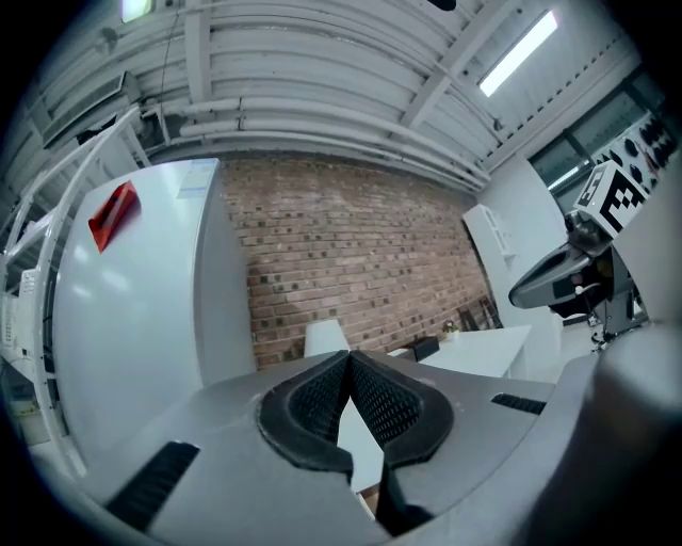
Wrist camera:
depth reading for point (212, 242): 304 mm
point (310, 172) or point (294, 231) in front: point (294, 231)
distance from camera to point (465, 203): 1933 mm
point (217, 373) z-depth: 238 mm
